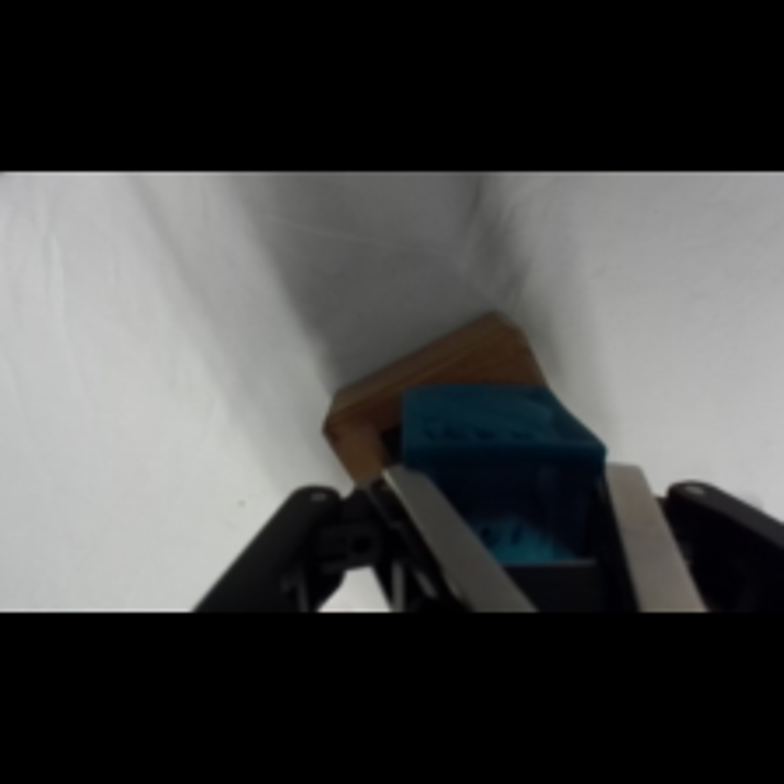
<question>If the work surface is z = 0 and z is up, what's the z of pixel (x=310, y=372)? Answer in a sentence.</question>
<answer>Measured up from the work surface, pixel (x=310, y=372) is at 0.0 inches.</answer>
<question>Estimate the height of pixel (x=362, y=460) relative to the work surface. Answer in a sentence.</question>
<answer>Measured up from the work surface, pixel (x=362, y=460) is at 1.5 inches.</answer>
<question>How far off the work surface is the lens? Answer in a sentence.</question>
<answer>The camera is 7.5 inches above the work surface.</answer>
